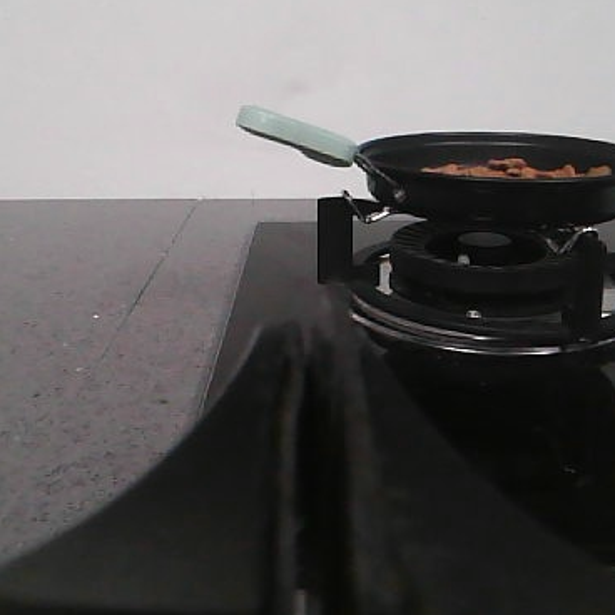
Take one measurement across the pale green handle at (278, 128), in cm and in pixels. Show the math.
Physical size ≈ 6.3 cm
Edge pixels: (238, 112), (354, 158)
Size in pixels = √((354 - 238)² + (158 - 112)²) = 125 px
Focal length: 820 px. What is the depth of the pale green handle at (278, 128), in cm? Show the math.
Distance = focal length · physical size / size in pixels = 820 · 6.3 / 125 = 41.3 cm
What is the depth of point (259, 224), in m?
0.66
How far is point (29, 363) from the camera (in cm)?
41.7
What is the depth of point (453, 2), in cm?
70.9
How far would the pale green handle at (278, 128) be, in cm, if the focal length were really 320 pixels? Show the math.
Distance = focal length · physical size / size in pixels = 320 · 6.3 / 125 = 16.1 cm
